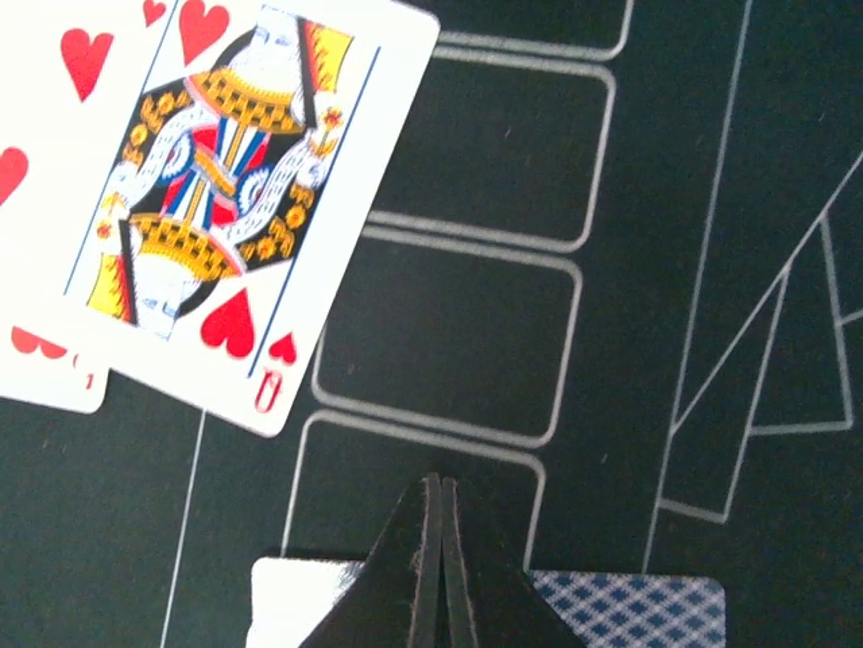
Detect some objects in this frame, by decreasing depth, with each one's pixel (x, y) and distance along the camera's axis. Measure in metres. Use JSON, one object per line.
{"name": "queen of hearts card", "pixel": [219, 173], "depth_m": 0.101}
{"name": "blue checkered card", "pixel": [290, 597], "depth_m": 0.099}

